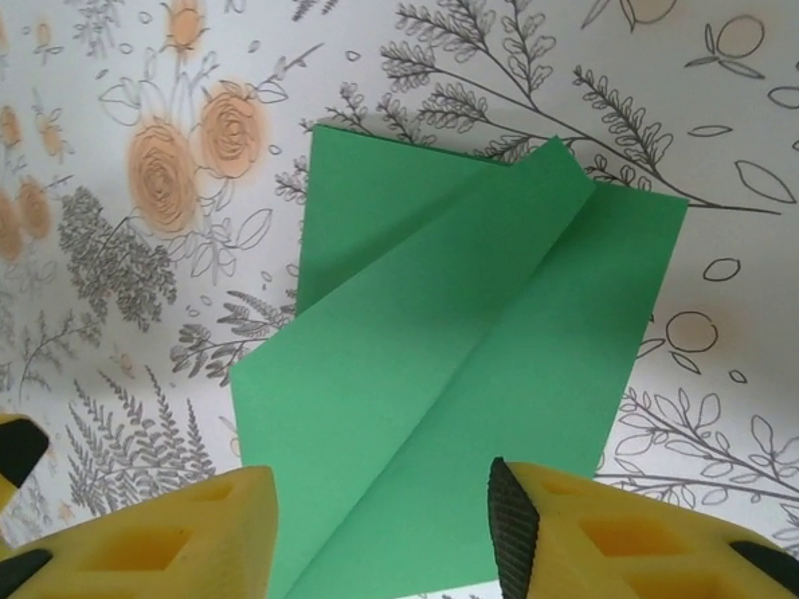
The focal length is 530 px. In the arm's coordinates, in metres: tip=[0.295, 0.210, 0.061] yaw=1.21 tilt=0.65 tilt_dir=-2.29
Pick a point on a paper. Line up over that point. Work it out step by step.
Paper: at (463, 351)
Going straight down, the gripper lands at: (490, 395)
Offset right in the image ≈ -0.003 m
Offset up in the image ≈ 0.013 m
Image right, in the arm's axes = (cos(yaw), sin(yaw)) = (cos(1.21), sin(1.21)) = (0.353, 0.936)
Image up, in the arm's axes = (-sin(yaw), cos(yaw)) = (-0.936, 0.353)
Move = offset right × image right + offset up × image up = -0.003 × (0.353, 0.936) + 0.013 × (-0.936, 0.353) = (-0.013, 0.002) m
Target = tip + move = (0.295, 0.210) + (-0.013, 0.002) = (0.282, 0.212) m
Length of the move = √((-0.013)² + 0.002²) = 0.013 m
Lined up before moving (within 0.02 m)? 0.013 < 0.02, so yes
